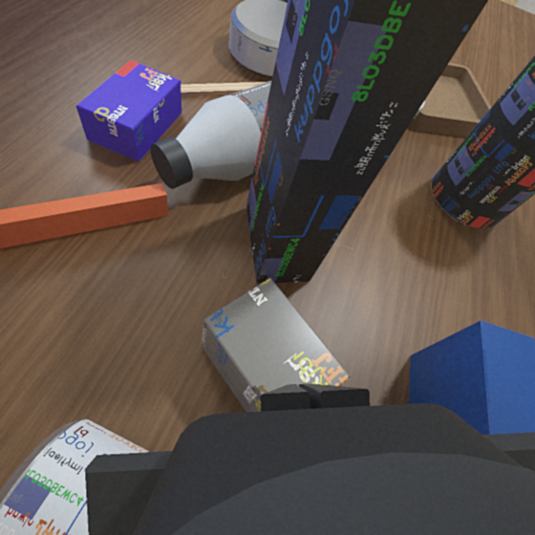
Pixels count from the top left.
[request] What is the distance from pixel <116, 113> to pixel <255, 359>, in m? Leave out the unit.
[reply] 0.195
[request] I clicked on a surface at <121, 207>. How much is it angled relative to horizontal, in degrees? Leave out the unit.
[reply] 89
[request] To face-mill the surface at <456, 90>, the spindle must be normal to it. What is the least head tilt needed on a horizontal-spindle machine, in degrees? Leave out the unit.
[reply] 90
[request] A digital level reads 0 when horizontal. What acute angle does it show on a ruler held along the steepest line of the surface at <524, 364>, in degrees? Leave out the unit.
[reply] 0
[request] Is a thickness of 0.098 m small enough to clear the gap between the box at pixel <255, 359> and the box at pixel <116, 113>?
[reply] Yes.
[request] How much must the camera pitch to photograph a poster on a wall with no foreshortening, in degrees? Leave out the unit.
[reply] 59
